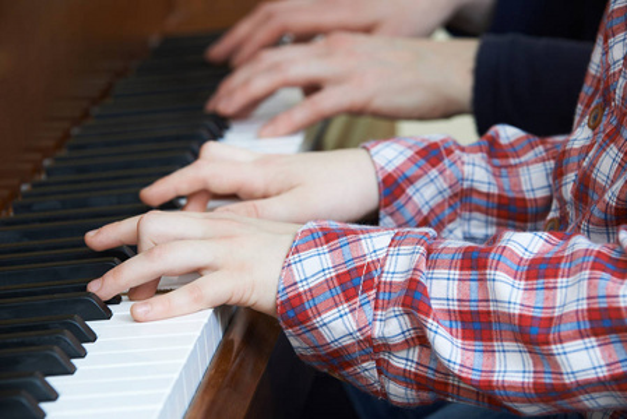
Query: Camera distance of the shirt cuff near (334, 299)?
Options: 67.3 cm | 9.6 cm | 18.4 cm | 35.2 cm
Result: 67.3 cm
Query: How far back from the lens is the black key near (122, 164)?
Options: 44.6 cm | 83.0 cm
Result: 83.0 cm
